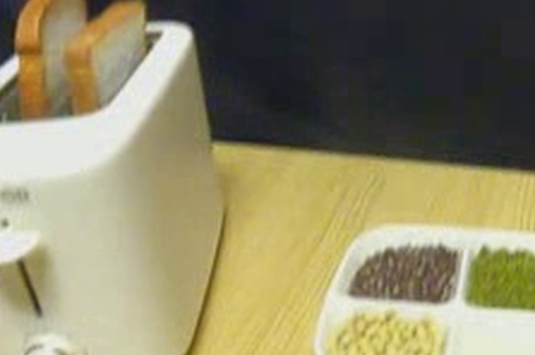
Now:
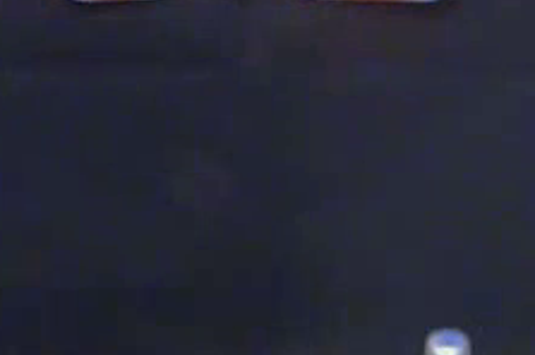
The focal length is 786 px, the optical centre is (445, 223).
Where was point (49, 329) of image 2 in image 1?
[462, 128]
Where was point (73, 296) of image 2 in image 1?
[505, 90]
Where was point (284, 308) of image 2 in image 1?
out of view
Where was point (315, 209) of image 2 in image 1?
out of view
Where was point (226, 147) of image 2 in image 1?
out of view
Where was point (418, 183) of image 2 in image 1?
out of view
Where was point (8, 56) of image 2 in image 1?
out of view
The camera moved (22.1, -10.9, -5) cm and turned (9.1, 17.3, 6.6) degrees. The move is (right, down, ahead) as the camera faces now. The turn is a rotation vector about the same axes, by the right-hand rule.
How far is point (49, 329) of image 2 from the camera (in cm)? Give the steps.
Same point in image 1: (462, 128)
Lens distortion: too large to triangulate
Estimated depth ~ 78.2 cm
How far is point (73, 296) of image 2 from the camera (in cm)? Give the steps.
Same point in image 1: (505, 90)
Lens distortion: too large to triangulate
Estimated depth ~ 76.4 cm
